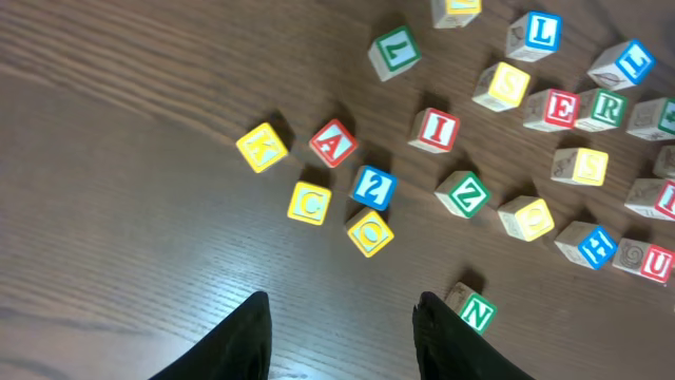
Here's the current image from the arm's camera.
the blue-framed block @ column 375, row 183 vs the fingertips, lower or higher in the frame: higher
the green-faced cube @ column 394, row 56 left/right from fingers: 45 mm right
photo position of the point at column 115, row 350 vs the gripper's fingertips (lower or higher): lower
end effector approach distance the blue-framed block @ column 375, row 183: 187 mm
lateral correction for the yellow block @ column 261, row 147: 62 mm left
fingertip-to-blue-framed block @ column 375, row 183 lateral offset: 30 mm right
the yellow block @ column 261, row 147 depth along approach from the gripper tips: 188 mm
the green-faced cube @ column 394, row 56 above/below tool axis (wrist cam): 47 mm up
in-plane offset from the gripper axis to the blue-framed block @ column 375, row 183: 30 mm right and 47 mm down
